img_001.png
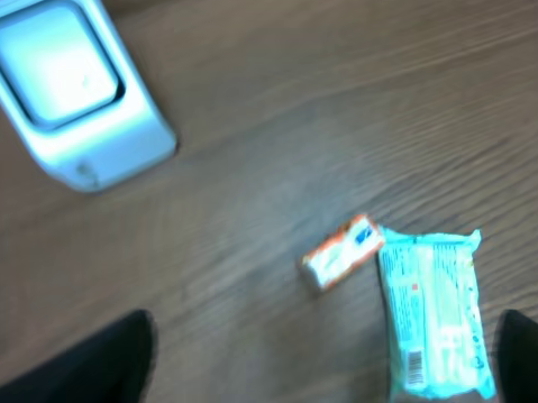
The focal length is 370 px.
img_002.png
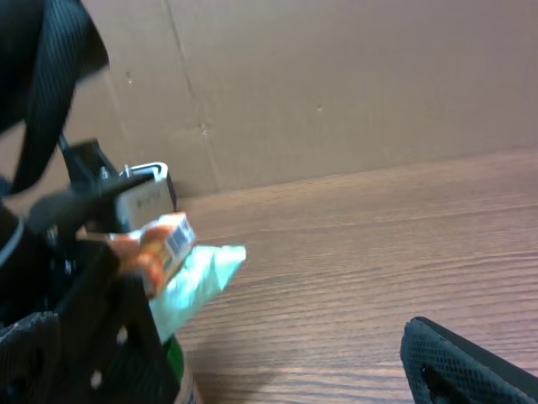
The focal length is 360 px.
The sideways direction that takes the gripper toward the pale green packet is left.
